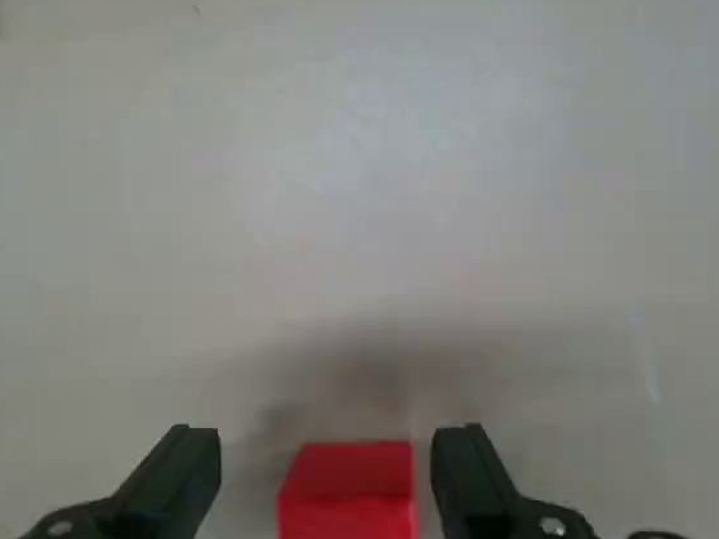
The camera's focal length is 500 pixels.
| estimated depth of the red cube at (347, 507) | 6.7 inches |
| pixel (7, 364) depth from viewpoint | 9.0 inches |
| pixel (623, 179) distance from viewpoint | 8.1 inches |
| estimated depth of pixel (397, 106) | 8.3 inches |
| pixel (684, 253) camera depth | 8.1 inches |
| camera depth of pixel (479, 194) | 8.3 inches |
